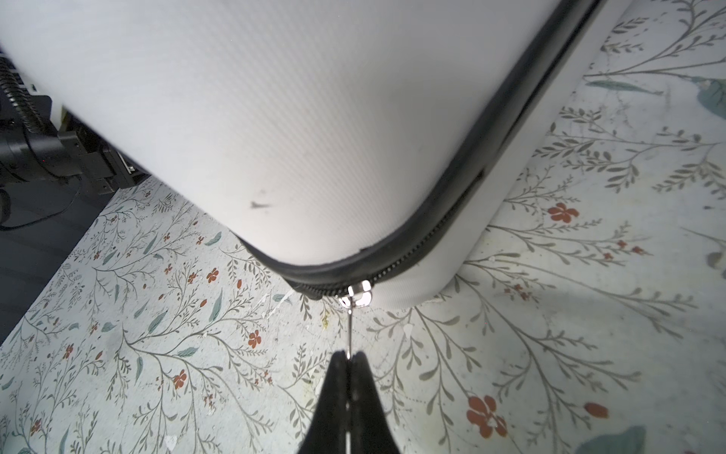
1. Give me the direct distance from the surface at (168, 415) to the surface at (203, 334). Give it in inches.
2.6 in.
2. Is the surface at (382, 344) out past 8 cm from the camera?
Yes.
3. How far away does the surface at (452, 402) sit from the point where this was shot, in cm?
14.7 cm.
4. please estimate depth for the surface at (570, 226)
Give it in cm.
16.2 cm.
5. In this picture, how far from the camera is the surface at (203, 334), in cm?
25.5 cm.
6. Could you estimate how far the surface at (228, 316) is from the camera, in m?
0.252 m.
